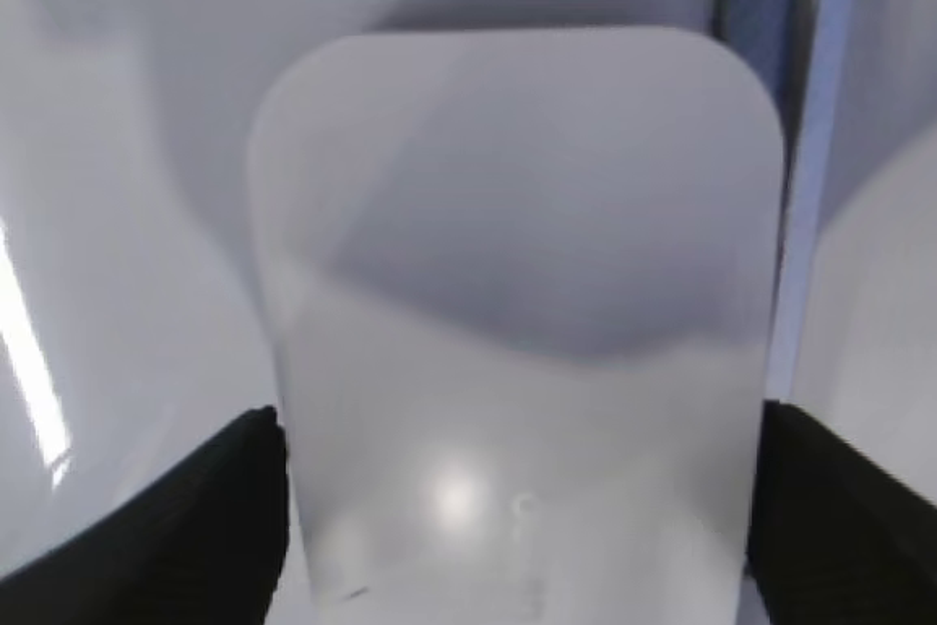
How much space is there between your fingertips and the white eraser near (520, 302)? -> approx. 3.3cm
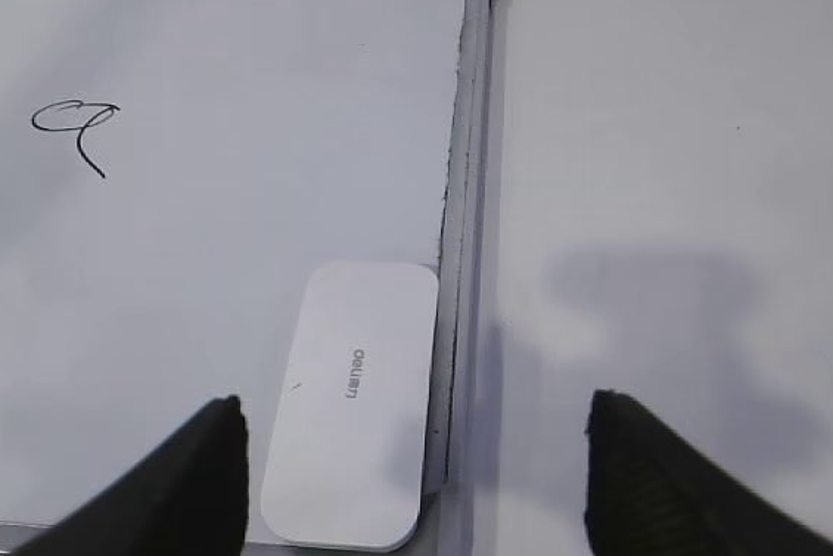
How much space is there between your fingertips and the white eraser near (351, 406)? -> approx. 18.0cm
